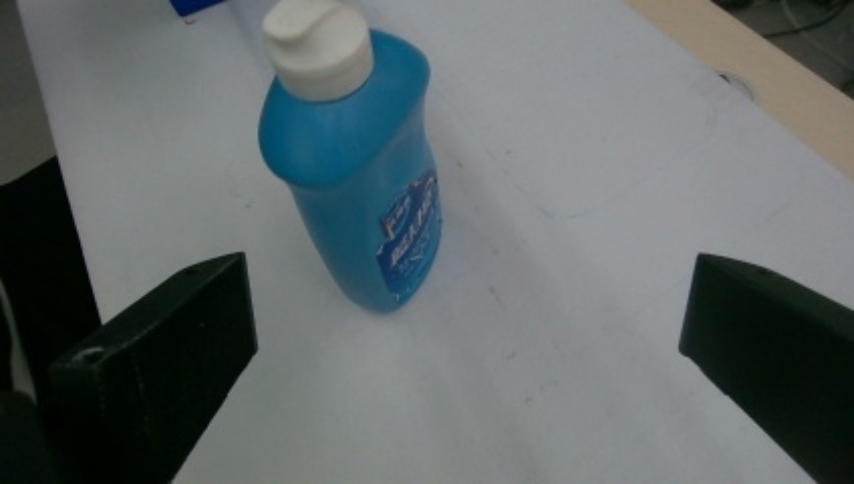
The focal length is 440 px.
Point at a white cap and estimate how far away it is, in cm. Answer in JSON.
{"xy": [315, 29], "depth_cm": 13.6}
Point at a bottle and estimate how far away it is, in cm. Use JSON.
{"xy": [343, 140], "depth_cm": 15.6}
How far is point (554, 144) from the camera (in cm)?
33.9
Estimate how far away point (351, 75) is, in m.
0.148
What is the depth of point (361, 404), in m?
0.265
